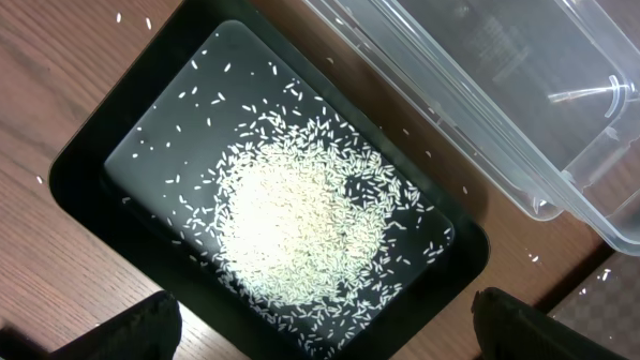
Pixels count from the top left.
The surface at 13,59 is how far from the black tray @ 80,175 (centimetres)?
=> approx. 10.2 centimeters
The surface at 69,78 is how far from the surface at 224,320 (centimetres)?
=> approx. 22.1 centimeters
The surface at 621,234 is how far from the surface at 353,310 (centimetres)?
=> approx. 19.2 centimeters
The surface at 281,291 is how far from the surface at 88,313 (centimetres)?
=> approx. 16.8 centimeters
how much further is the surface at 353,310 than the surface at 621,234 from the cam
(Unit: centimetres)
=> approx. 11.3 centimeters
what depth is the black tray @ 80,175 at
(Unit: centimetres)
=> approx. 25.6 centimeters
